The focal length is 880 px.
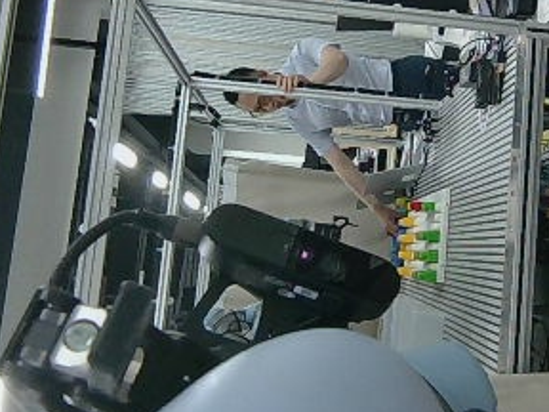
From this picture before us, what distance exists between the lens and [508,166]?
193.9 cm

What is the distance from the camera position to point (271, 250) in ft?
1.271

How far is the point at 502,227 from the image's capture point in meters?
1.963

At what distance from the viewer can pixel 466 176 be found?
2446mm

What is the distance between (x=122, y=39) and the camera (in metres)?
2.025

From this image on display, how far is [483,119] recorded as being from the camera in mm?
2252

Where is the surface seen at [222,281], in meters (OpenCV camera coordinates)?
(-0.022, 0.033, 0.404)

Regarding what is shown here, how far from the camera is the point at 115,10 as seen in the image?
79.92 inches

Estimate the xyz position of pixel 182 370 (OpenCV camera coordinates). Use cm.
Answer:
(-3.2, 5.9, 33.3)

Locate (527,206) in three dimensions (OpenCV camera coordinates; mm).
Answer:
(561, 5, 1915)

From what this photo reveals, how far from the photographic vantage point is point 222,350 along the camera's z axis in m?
0.379

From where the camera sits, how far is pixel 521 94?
191.7 cm
